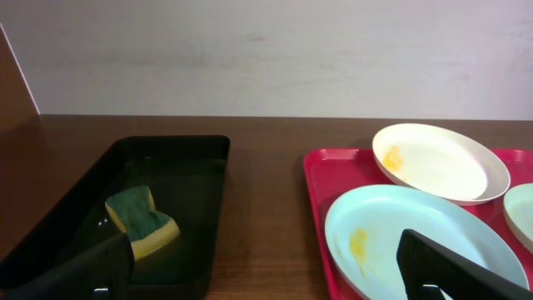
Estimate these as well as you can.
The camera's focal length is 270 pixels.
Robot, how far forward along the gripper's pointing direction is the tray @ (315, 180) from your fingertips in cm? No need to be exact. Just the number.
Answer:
28
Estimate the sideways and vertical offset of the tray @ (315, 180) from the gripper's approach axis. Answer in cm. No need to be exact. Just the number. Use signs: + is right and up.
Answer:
[7, -15]
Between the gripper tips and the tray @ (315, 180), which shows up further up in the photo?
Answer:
the tray @ (315, 180)
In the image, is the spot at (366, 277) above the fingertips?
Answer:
no
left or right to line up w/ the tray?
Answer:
right
